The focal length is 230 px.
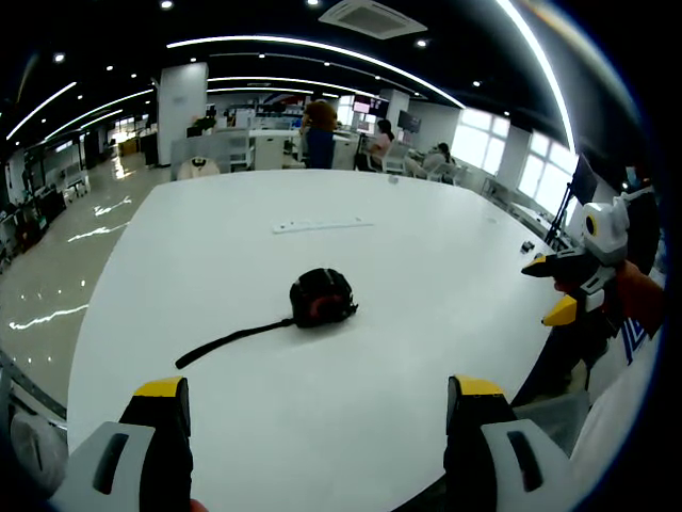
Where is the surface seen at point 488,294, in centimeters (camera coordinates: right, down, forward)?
(40.7, 6.2, 46.1)

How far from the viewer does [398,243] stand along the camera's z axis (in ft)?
1.89

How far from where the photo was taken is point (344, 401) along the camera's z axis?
0.25 m

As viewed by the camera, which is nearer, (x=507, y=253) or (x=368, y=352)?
(x=368, y=352)

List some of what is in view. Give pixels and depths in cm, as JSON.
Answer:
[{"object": "tape measure", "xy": [322, 297], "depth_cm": 29.6}]

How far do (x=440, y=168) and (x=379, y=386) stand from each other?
3827mm

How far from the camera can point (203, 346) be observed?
27.7 centimetres

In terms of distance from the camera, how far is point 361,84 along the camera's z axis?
512.8 cm

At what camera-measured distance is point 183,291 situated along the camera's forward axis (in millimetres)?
347

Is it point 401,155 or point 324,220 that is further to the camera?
point 401,155

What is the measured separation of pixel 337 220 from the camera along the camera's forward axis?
63.0 cm

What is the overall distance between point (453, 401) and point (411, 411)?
21.3 centimetres

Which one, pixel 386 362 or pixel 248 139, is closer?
pixel 386 362

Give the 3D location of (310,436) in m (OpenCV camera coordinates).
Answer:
(-0.018, 0.190, 0.208)

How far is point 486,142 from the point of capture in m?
3.68

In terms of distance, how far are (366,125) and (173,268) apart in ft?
12.51

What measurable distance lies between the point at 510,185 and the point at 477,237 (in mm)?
4602

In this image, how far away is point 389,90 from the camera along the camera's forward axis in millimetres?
4991
